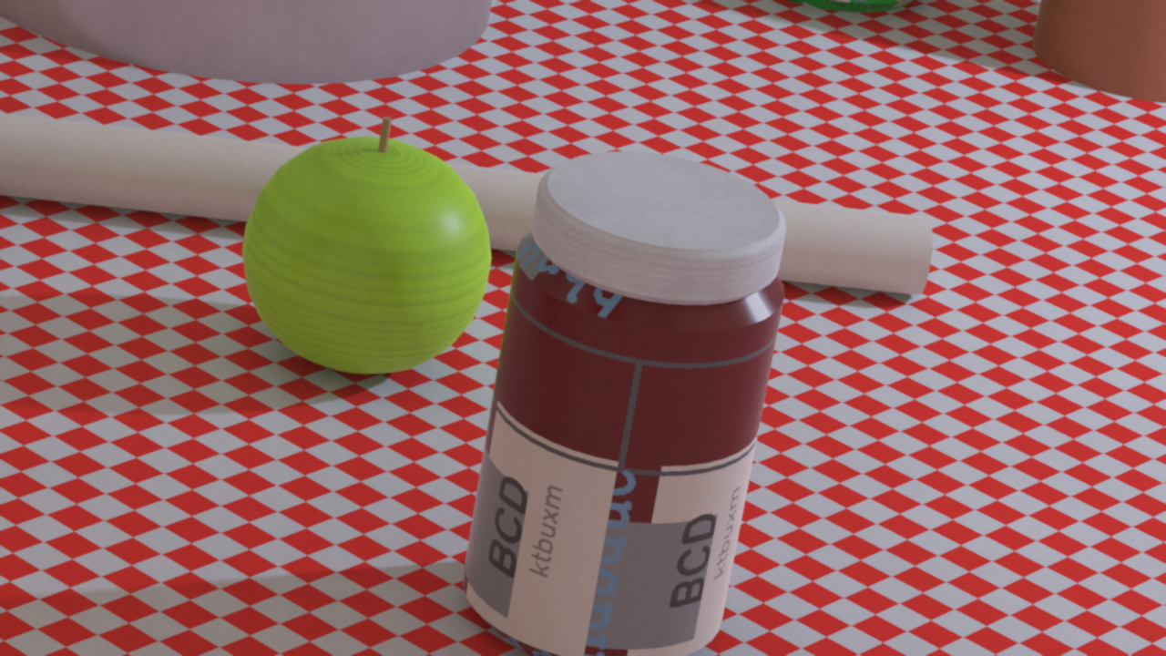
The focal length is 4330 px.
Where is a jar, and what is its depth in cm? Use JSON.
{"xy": [626, 407], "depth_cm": 107.4}
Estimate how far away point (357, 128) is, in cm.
141.7
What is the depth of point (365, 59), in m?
1.451
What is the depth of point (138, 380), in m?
1.223
